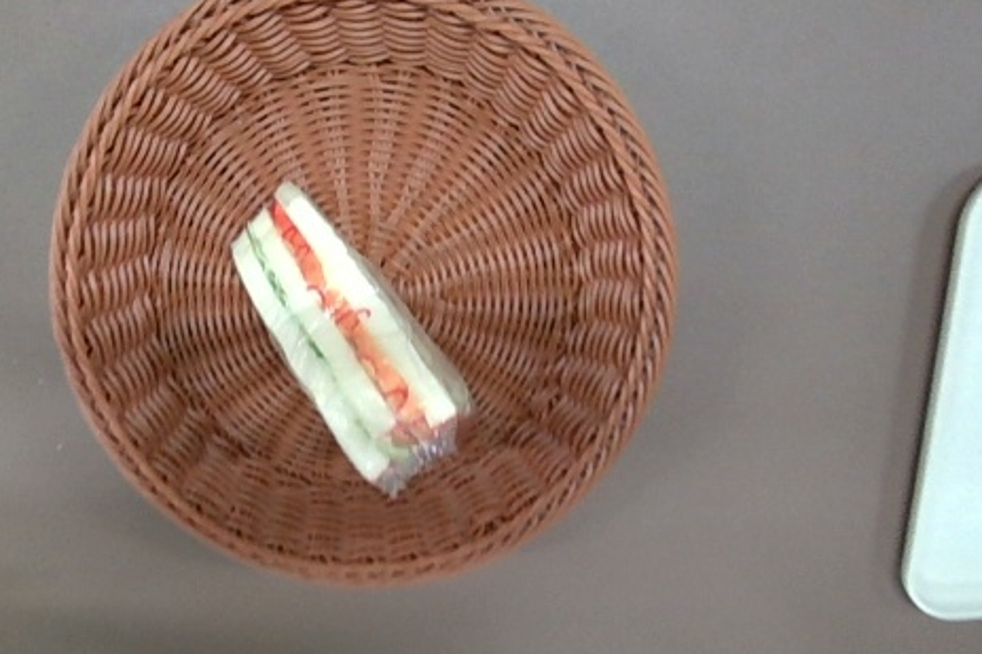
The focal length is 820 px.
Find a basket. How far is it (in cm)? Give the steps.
Position in the image: (447, 123)
Opposite edges: (142, 49), (585, 492)
Apparent span = sqrt((585 - 142)^2 + (492 - 49)^2) = 626 px
Physical span: about 28.7 cm
Distance = focal length * physical span / apparent span = 820 * 28.7 / 626 = 37.6 cm
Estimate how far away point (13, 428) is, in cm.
45.9
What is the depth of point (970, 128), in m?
0.410
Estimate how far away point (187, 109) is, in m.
0.376
